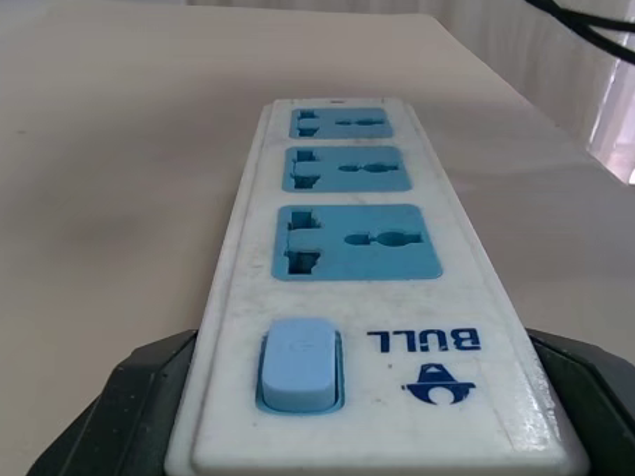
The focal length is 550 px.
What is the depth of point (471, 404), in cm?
7.9
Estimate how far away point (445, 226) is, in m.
0.125
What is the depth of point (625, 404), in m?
0.070
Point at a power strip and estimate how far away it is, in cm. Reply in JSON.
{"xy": [369, 425], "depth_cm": 7.7}
